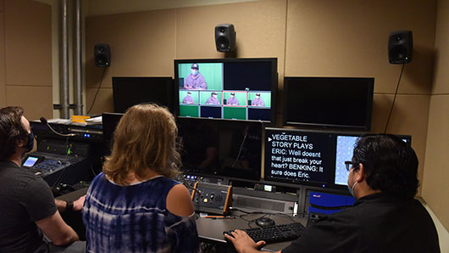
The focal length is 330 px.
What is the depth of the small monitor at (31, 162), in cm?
257.6
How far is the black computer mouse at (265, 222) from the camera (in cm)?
181.0
